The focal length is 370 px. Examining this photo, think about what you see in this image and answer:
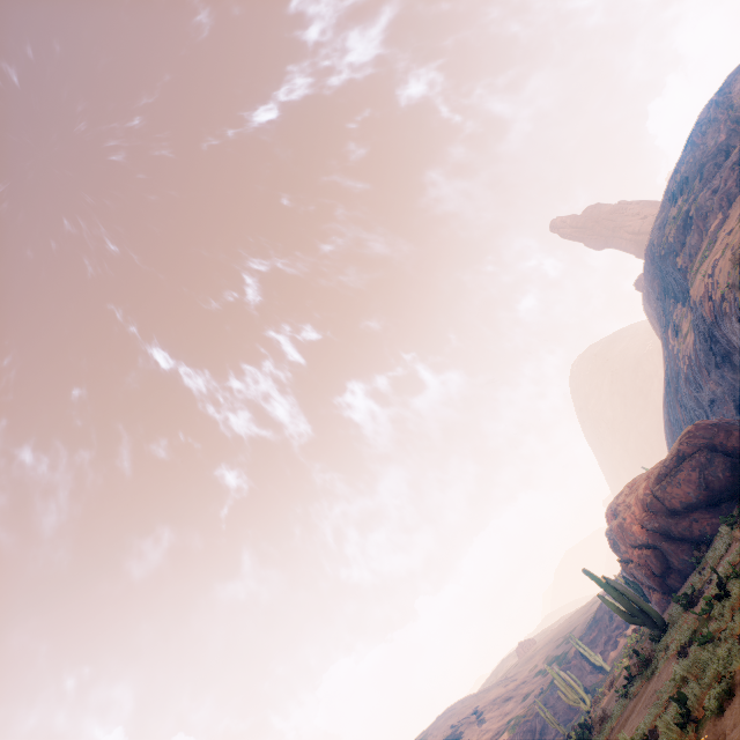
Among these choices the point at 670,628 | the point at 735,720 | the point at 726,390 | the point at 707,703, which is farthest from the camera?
the point at 726,390

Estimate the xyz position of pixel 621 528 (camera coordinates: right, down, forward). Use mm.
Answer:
(15590, 9856, 22938)

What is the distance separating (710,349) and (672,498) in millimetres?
23596

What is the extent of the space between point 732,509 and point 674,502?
2251mm

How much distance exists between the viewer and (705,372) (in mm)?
37531

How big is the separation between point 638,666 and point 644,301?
85.0 metres

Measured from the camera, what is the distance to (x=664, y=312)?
60312 mm

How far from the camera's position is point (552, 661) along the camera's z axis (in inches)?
2368

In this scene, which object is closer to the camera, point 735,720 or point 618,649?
point 735,720

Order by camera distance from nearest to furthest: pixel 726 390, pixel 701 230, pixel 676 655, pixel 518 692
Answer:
pixel 676 655 → pixel 726 390 → pixel 701 230 → pixel 518 692

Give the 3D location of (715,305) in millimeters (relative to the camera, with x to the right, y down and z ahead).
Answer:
(28392, -5279, 30438)

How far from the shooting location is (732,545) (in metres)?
11.6

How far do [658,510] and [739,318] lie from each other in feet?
49.3

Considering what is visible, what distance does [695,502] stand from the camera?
19.2 meters

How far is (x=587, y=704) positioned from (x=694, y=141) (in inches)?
2797

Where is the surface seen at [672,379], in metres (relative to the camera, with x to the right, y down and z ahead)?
(44.18, 1.44, 54.06)

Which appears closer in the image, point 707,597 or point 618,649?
point 707,597

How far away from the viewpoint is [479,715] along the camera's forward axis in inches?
2330

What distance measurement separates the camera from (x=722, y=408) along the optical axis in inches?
1454

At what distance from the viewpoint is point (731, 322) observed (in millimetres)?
26812

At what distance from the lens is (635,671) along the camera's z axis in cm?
1201

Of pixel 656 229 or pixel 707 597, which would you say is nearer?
pixel 707 597

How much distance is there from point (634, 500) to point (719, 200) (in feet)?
128
